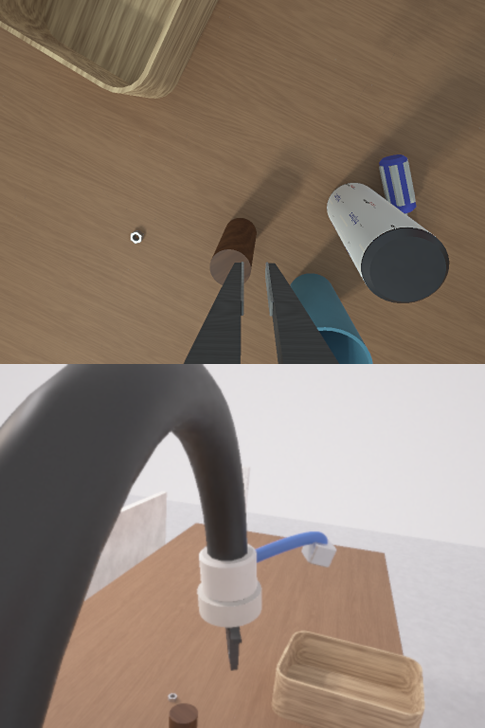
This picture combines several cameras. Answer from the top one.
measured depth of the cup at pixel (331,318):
24.2 centimeters.
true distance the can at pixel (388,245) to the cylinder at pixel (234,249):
12.2 centimeters.
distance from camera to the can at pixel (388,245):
17.7 centimeters.
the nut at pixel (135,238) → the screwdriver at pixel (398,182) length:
29.4 centimeters.
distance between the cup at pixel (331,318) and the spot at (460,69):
25.9 centimeters.
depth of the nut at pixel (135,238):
34.3 centimeters.
